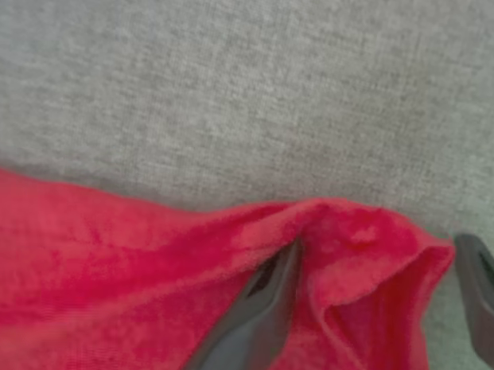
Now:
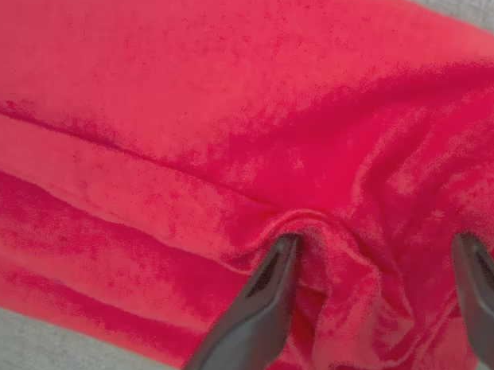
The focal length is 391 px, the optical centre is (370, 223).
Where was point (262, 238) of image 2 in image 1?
moved
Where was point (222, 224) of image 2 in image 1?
moved
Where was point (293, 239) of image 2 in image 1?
moved
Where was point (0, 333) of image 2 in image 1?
out of view
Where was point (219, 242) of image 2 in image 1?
moved
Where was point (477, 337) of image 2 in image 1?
on the gripper
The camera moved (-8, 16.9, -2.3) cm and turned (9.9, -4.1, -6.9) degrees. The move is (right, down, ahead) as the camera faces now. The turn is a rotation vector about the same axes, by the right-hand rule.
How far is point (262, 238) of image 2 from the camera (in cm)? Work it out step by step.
Match in image 1: it moved, so can't triangulate
Depth ≈ 10.3 cm
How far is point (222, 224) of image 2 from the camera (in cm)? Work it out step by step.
Match in image 1: it moved, so can't triangulate
Depth ≈ 10.4 cm
